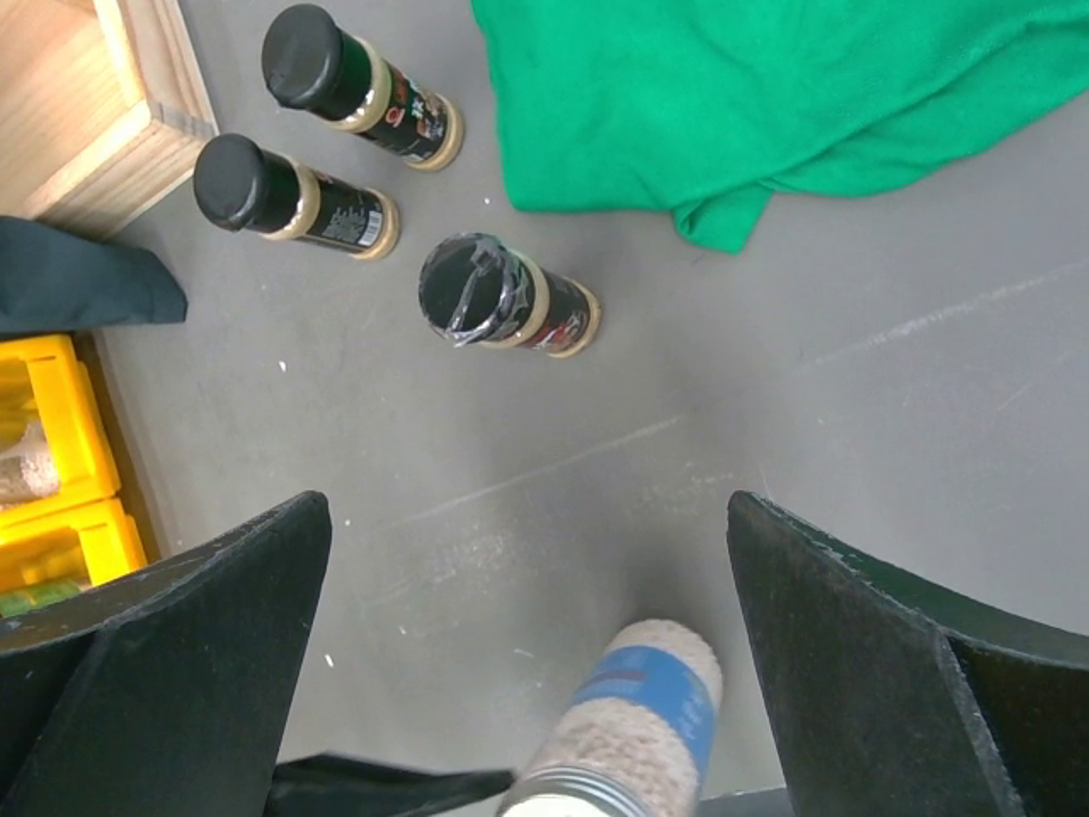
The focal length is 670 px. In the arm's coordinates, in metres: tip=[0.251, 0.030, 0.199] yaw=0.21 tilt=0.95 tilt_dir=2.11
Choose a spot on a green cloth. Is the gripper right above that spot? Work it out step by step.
Green cloth: at (689, 109)
Going straight down, the gripper lands at: (692, 458)
Gap right in the image ~ 0.004 m
Gap up in the image ~ 0.157 m
Image right, in the arm's axes = (cos(yaw), sin(yaw)) = (cos(0.21), sin(0.21)) = (0.978, 0.208)
Image up, in the arm's axes = (-sin(yaw), cos(yaw)) = (-0.208, 0.978)
Move = gap right * image right + gap up * image up = 0.004 * (0.978, 0.208) + 0.157 * (-0.208, 0.978) = (-0.029, 0.154) m
New position = tip + move = (0.251, 0.030) + (-0.029, 0.154) = (0.222, 0.184) m
Distance to move = sqrt((-0.029)**2 + 0.154**2) = 0.157 m
Lined up (within 0.02 m)? 0.157 >= 0.02, so no
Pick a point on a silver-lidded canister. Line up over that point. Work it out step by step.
Silver-lidded canister: at (625, 753)
Going straight down, the gripper lands at: (692, 458)
Gap right in the image ~ -0.002 m
Gap up in the image ~ -0.096 m
Image right, in the arm's axes = (cos(yaw), sin(yaw)) = (cos(0.21), sin(0.21)) = (0.978, 0.208)
Image up, in the arm's axes = (-sin(yaw), cos(yaw)) = (-0.208, 0.978)
Move = gap right * image right + gap up * image up = -0.002 * (0.978, 0.208) + (-0.096) * (-0.208, 0.978) = (0.018, -0.094) m
New position = tip + move = (0.251, 0.030) + (0.018, -0.094) = (0.269, -0.064) m
Distance to move = sqrt(0.018**2 + (-0.094)**2) = 0.096 m
Lined up to begin with (within 0.02 m)? 0.096 >= 0.02, so no
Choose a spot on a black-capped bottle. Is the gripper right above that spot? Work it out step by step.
Black-capped bottle: at (327, 72)
Going straight down, the gripper lands at: (692, 458)
Gap right in the image ~ -0.124 m
Gap up in the image ~ 0.157 m
Image right, in the arm's axes = (cos(yaw), sin(yaw)) = (cos(0.21), sin(0.21)) = (0.978, 0.208)
Image up, in the arm's axes = (-sin(yaw), cos(yaw)) = (-0.208, 0.978)
Move = gap right * image right + gap up * image up = -0.124 * (0.978, 0.208) + 0.157 * (-0.208, 0.978) = (-0.154, 0.128) m
New position = tip + move = (0.251, 0.030) + (-0.154, 0.128) = (0.097, 0.158) m
Distance to move = sqrt((-0.154)**2 + 0.128**2) = 0.200 m
Lined up (within 0.02 m)? 0.200 >= 0.02, so no
